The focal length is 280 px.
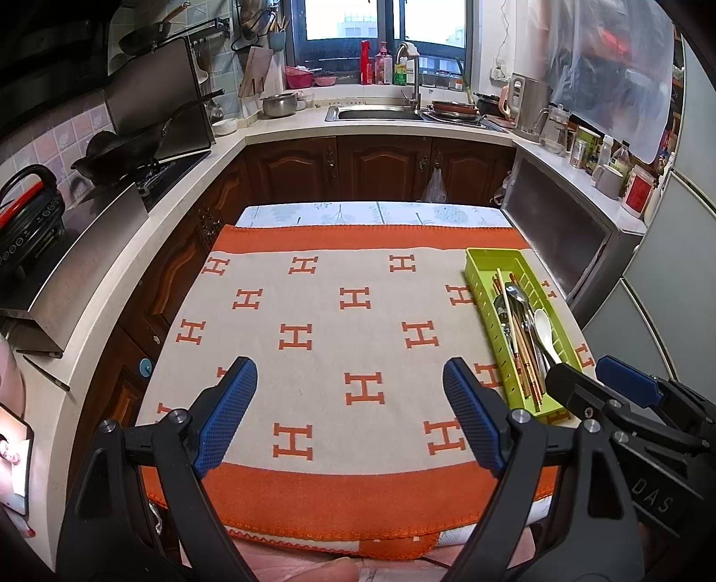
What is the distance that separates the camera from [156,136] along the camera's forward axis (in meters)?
0.551

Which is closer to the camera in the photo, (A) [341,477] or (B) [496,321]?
(A) [341,477]

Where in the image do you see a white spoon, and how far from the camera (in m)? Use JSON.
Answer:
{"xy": [546, 327], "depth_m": 0.335}

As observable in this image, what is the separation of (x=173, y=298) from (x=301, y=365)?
0.382 metres

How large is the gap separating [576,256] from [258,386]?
0.895 m

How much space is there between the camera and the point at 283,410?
0.972 feet

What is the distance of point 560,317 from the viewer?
370mm

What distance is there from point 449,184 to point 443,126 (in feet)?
0.822

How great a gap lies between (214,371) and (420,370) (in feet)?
0.905

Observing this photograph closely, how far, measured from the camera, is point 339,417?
0.291 m

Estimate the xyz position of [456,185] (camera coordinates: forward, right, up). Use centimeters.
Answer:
(104.6, 43.7, 39.9)

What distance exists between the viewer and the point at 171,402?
288 millimetres

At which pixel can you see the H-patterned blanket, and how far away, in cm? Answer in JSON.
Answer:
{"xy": [313, 314], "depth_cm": 40.3}

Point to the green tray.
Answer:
(483,278)

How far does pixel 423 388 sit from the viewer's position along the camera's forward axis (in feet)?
1.030

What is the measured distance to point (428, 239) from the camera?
530 millimetres

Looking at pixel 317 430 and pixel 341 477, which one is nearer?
pixel 341 477

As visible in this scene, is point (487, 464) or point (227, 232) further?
point (227, 232)

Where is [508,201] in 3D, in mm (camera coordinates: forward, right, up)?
(1009, 670, 339)

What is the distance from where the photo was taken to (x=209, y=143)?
79.2 centimetres
